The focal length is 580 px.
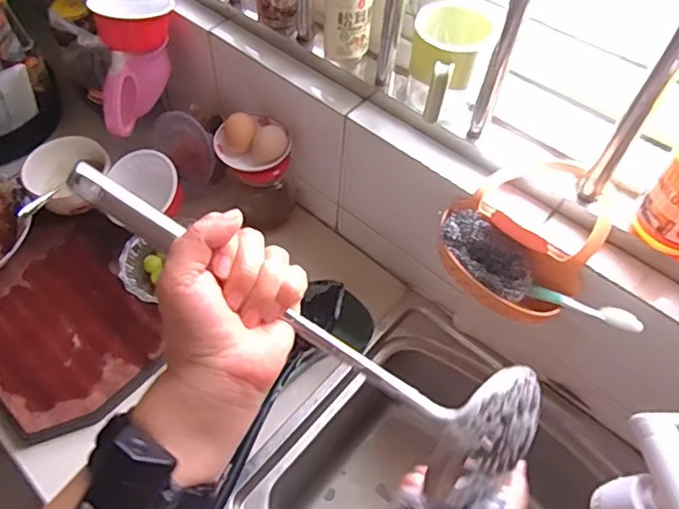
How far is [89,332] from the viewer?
0.75 m

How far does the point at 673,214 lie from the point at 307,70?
48.7 cm

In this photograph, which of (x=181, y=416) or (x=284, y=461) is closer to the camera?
(x=181, y=416)

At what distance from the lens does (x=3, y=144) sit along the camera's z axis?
99.2 cm

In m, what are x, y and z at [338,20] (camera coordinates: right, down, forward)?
(-0.003, -0.273, 0.652)

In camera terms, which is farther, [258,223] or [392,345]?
[258,223]

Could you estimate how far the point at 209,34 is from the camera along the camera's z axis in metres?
0.79

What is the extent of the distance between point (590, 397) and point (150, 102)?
71.8cm

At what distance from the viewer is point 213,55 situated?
0.81m

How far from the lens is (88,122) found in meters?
0.96

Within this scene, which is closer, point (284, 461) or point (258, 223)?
point (284, 461)

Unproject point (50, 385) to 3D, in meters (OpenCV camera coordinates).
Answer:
(-0.361, 0.161, 0.705)

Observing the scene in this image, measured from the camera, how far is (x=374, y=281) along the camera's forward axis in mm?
897

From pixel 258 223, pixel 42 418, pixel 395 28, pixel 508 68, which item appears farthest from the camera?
pixel 258 223

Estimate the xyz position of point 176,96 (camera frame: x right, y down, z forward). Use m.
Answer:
(-0.255, -0.247, 0.862)

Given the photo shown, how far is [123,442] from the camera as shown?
28.0 centimetres

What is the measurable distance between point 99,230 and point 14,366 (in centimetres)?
22.4

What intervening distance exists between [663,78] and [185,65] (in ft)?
2.04

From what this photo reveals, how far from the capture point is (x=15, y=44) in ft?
2.92

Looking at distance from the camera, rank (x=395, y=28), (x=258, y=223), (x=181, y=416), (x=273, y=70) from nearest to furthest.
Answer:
(x=181, y=416), (x=395, y=28), (x=273, y=70), (x=258, y=223)

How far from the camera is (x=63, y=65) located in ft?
3.00

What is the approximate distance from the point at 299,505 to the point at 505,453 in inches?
19.76

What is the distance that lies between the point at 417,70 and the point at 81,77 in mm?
612
